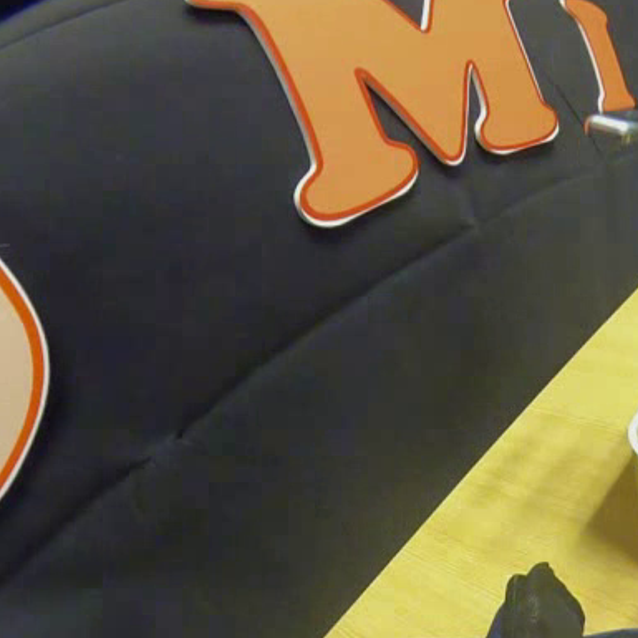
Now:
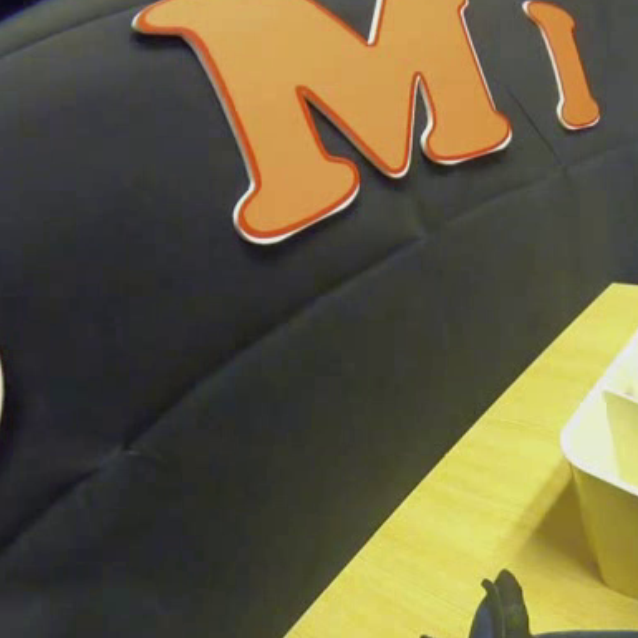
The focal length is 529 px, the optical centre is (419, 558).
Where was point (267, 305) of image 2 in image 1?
[325, 291]
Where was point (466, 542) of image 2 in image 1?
[518, 537]
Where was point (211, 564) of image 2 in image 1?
[260, 559]
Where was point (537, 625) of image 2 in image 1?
[599, 622]
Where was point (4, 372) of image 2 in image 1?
[50, 354]
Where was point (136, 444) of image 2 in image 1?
[188, 433]
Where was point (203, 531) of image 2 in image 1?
[253, 525]
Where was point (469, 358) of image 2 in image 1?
[516, 351]
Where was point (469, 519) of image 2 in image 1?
[521, 513]
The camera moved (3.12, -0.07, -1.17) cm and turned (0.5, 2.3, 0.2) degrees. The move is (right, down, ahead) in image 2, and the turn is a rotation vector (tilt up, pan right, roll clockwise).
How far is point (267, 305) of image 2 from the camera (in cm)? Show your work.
In image 1: (325, 291)
Lens distortion: too large to triangulate
Estimated depth ≈ 34.0 cm
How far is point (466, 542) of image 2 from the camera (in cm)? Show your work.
In image 1: (518, 537)
Lens distortion: small
Without the rotation = (518, 537) rotated by (-0.5, -2.3, -0.2) degrees = (496, 541)
Parallax in x = 496 − 466 = 30 px
Pixels from centre = 496 − 419 = 77 px
Depth = (focal length × move right − pixels from centre × move ahead) ÷ parallax = (529 × 3.12 − 77 × (-1.17)) ÷ 30 = (1650.48 − (-90.09)) ÷ 30 = 1740.57 ÷ 30 = 58.0 cm
